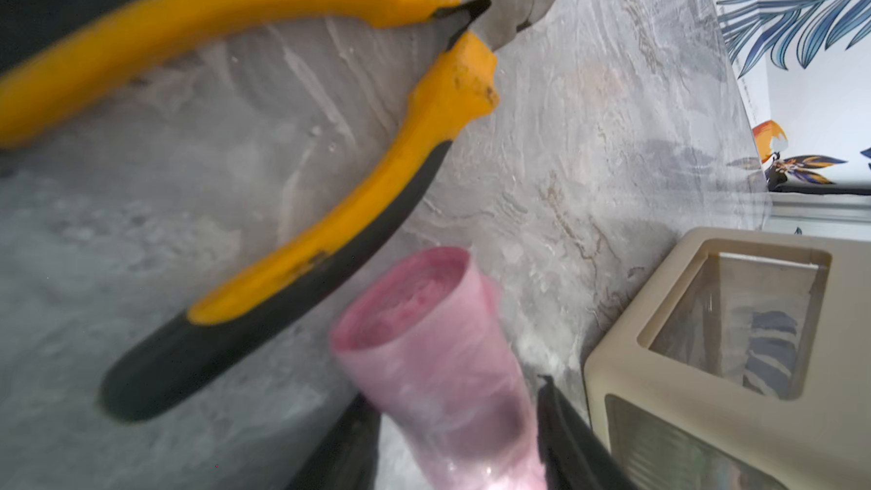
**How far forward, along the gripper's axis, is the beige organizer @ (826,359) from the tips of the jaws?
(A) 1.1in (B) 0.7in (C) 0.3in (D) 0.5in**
A

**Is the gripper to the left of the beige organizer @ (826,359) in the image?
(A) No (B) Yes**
B

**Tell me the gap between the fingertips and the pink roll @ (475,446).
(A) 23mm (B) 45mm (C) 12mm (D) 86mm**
C

